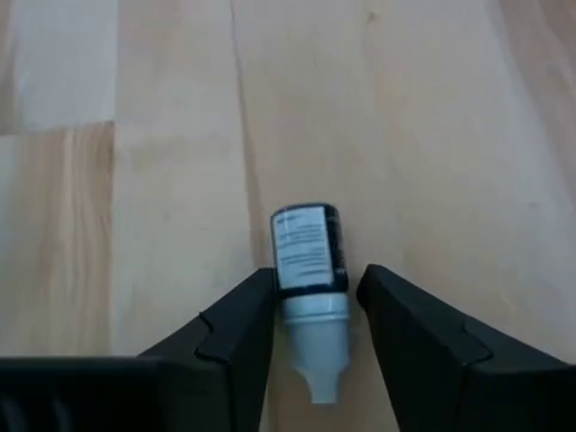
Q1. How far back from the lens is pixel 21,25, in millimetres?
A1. About 104 mm.

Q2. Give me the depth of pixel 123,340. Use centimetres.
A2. About 8.8 cm.

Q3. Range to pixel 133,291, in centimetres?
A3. About 9.0 cm.

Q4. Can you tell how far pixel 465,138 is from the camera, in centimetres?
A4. About 9.3 cm.

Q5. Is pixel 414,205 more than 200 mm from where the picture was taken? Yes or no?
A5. No.

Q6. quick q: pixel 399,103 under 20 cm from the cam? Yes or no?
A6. Yes.

